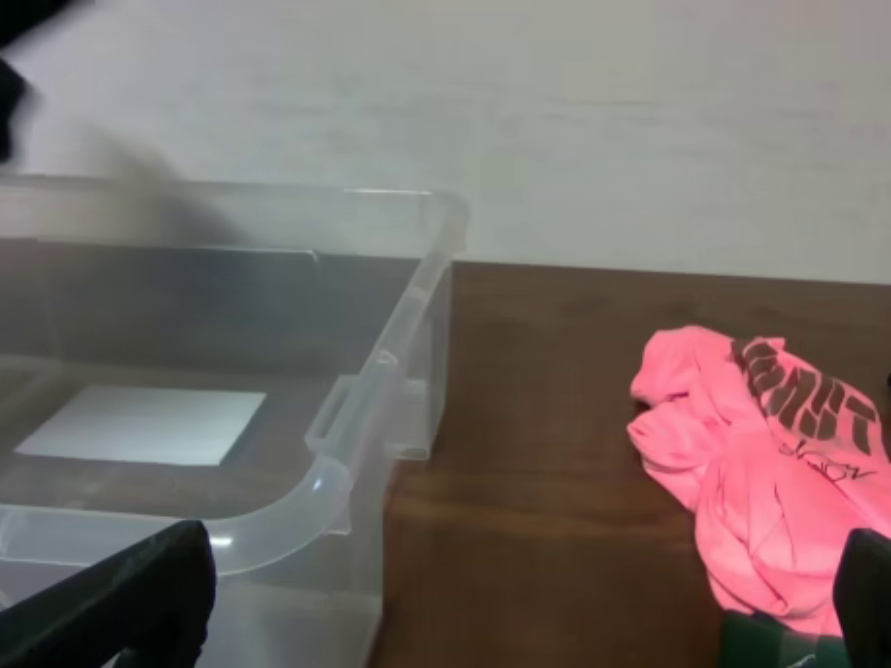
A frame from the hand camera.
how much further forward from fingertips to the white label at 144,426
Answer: The white label at 144,426 is 24.8 cm ahead.
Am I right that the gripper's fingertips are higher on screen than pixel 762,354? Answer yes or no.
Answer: No.
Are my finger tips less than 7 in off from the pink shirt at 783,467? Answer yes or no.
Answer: No.
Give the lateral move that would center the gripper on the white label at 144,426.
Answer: Looks like 22.9 cm left.
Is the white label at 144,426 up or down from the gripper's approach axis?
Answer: It's down in the gripper's frame.
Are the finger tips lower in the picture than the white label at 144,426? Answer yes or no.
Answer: Yes.
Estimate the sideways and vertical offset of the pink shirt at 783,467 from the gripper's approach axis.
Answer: It's 12.5 cm right and 11.0 cm down in the gripper's frame.
